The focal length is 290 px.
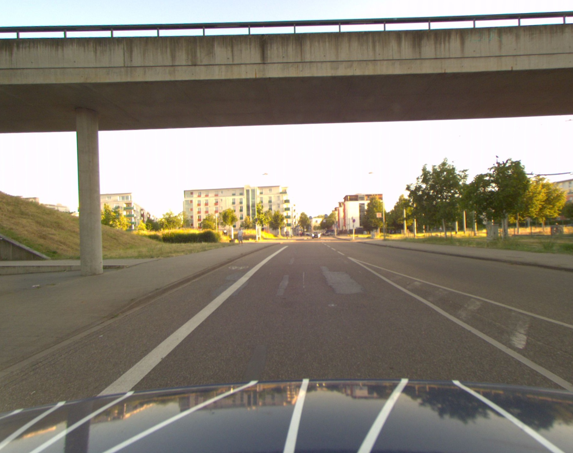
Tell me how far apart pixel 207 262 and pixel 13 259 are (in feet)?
31.8

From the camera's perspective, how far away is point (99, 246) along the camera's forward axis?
10.4 m

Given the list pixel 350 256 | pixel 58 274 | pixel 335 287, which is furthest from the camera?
pixel 350 256

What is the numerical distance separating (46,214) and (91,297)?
21.3 metres

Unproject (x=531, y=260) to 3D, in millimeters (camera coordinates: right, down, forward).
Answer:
(10981, 1503, 12246)

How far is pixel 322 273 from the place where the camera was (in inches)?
418

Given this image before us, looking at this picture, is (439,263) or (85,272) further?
(439,263)

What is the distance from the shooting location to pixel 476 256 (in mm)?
14591

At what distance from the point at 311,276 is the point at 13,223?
19123 millimetres

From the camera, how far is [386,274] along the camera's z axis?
9.98 m

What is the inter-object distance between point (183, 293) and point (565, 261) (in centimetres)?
1487

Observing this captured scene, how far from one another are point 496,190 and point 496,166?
524cm

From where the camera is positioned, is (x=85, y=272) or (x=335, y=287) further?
(x=85, y=272)

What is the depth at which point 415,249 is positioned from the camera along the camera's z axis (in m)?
20.3

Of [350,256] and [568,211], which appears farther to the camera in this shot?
[568,211]

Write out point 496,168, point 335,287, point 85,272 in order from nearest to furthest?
point 335,287 < point 85,272 < point 496,168

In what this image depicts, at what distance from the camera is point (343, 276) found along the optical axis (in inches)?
387

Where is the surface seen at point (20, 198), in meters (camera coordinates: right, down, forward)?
(-20.20, -2.13, 23.97)

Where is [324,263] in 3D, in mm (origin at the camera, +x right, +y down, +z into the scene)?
(1883, 1766, 13868)

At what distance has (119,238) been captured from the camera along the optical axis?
26.7 metres

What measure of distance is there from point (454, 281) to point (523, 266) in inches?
201

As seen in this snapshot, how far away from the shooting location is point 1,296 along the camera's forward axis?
7.98 metres

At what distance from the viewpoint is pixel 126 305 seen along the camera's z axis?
648cm
